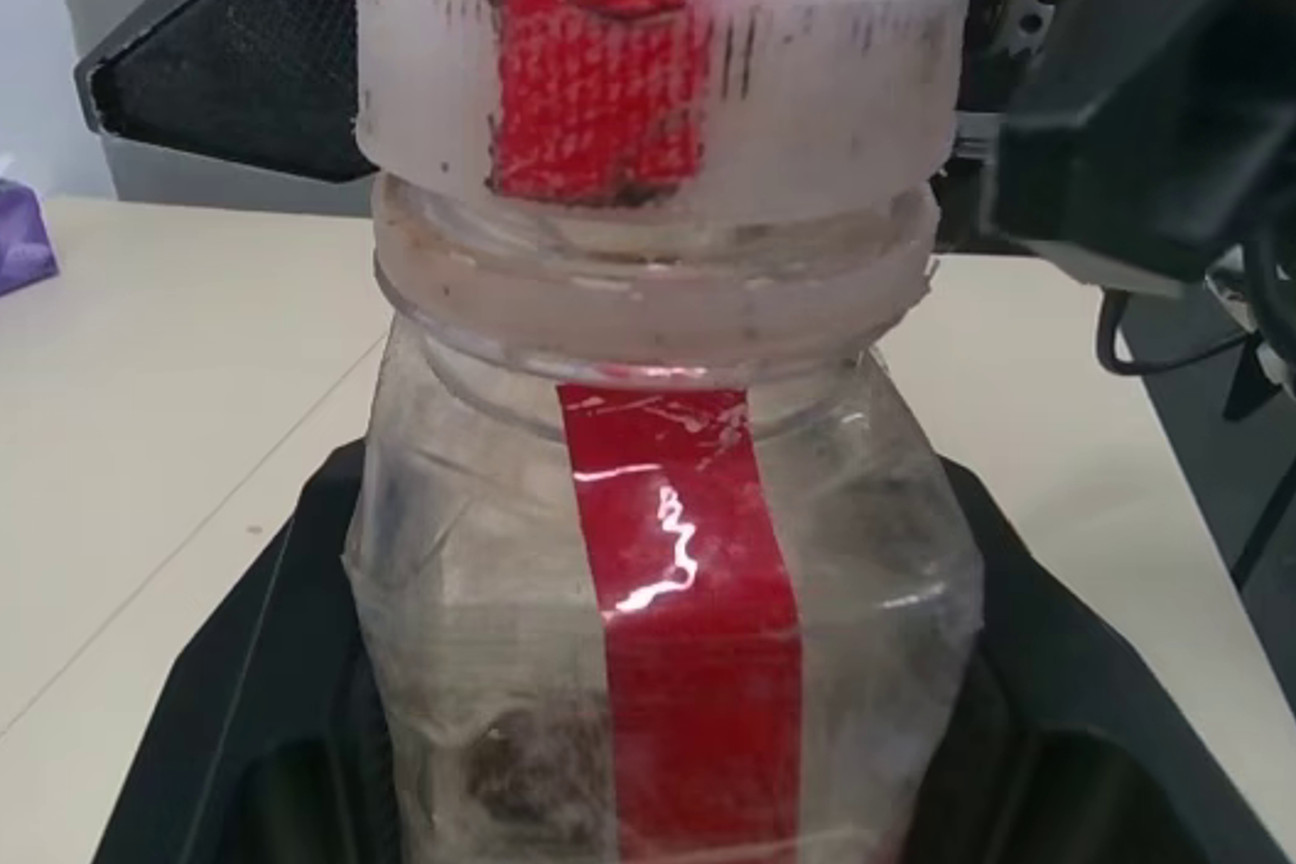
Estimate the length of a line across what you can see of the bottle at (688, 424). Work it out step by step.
True size ≈ 3.7 cm
Edges: (371, 424), (914, 424)
Size in pixels = 914 - 371 = 543 px
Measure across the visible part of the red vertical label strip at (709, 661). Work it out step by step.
True size ≈ 1.1 cm
Edges: (607, 674), (800, 651)
Size in pixels = √((800 - 607)² + (674 - 651)²) = 194 px
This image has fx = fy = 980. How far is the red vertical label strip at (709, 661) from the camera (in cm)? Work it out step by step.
Distance from the camera = focal length × true size / size in pixels = 980 × 1.1 / 194 = 5.6 cm
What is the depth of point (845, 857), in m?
0.064
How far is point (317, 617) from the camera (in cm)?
6.5
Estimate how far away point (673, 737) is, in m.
0.058
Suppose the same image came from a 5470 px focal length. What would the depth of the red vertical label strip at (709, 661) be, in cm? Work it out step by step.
Distance from the camera = focal length × true size / size in pixels = 5470 × 1.1 / 194 = 31.0 cm
